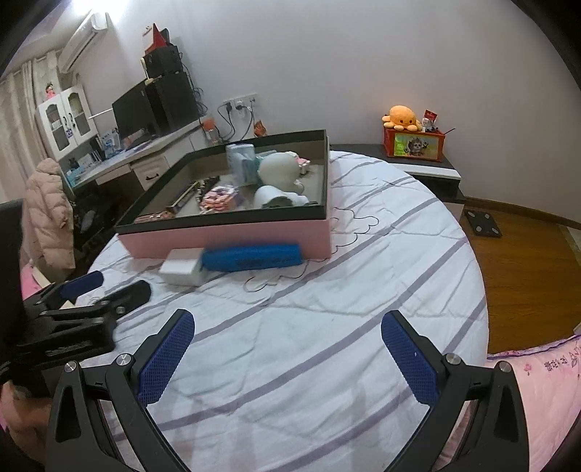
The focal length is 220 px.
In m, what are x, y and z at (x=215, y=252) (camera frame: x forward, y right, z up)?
(0.223, -0.072, -0.004)

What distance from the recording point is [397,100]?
953 millimetres

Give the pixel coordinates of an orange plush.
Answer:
(401, 116)

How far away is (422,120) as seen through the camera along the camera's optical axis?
976 millimetres

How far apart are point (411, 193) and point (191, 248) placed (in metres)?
0.283

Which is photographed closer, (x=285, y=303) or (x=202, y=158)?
(x=285, y=303)

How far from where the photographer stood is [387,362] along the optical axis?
0.427 feet

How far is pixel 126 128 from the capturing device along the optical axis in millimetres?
1238

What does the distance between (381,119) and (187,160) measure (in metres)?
1.165

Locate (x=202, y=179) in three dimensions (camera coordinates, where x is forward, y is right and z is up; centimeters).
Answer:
(41.1, -16.8, 13.9)

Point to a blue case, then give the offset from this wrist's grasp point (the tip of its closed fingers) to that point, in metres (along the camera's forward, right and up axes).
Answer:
(251, 258), offset (0.081, -0.034, 0.028)

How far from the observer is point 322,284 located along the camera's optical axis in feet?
0.629

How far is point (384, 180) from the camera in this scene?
0.952 ft

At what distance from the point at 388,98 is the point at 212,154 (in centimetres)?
113.7

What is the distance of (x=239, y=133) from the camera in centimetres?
133.9

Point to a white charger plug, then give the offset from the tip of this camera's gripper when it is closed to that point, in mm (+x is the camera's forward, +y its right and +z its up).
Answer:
(182, 271), offset (82, -107, 14)

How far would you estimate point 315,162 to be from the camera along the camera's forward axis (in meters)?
0.363

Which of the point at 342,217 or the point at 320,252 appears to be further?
the point at 342,217

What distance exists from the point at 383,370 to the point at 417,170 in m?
1.057

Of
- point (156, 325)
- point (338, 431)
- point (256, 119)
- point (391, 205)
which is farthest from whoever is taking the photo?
point (256, 119)
